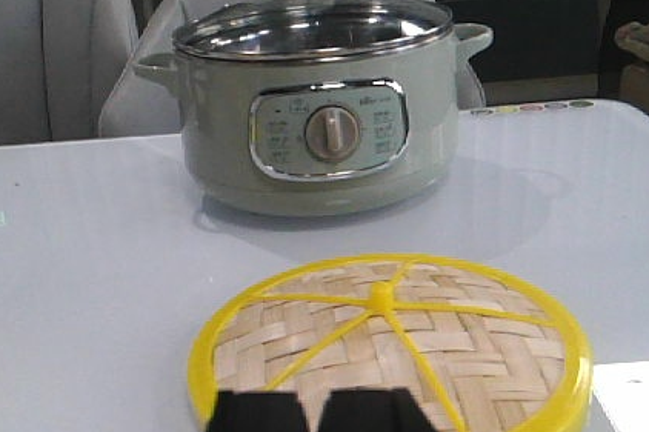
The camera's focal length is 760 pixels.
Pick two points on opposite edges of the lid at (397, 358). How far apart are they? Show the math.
Physical size ≈ 21.9 cm
Edges: (212, 317), (589, 401)
Size in pixels = sqrt((589 - 212)^2 + (401 - 317)^2) = 386 px
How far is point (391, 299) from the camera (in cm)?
42.5
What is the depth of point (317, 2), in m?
0.63
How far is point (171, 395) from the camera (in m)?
0.43
